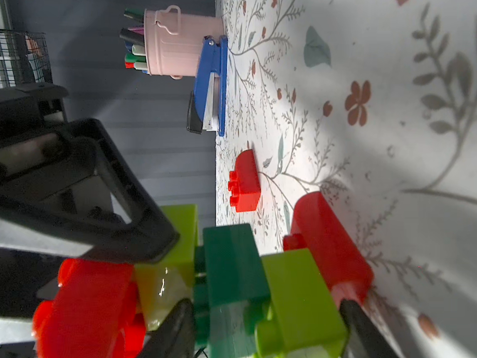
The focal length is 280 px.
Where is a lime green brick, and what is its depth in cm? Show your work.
Pixel: (302, 334)
Endpoints: (257, 324), (347, 331)
Span in pixels = sqrt((347 - 257)**2 + (331 - 324)**2) = 90 px
True span ~ 2.6 cm
Distance = focal length * true span / span in pixels = 280 * 2.6 / 90 = 8.1 cm
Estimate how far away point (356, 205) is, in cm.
10.3
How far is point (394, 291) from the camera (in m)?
0.09
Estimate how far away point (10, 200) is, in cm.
9.6
